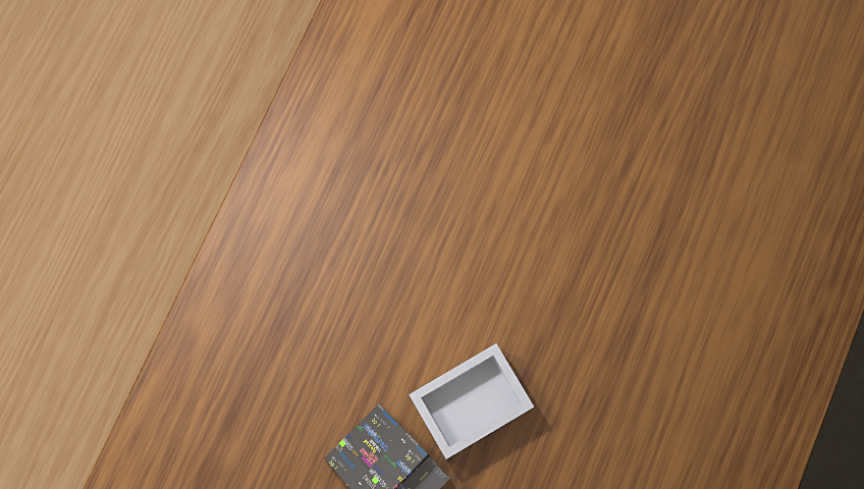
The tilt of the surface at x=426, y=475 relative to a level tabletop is 0 degrees.
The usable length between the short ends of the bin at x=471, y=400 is 8.0 centimeters.
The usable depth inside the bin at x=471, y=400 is 2.4 centimeters.
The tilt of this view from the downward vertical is 11 degrees.
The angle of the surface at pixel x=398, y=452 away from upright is 57 degrees.
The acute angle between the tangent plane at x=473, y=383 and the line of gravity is 90 degrees.
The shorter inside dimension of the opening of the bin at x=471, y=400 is 5.3 centimeters.
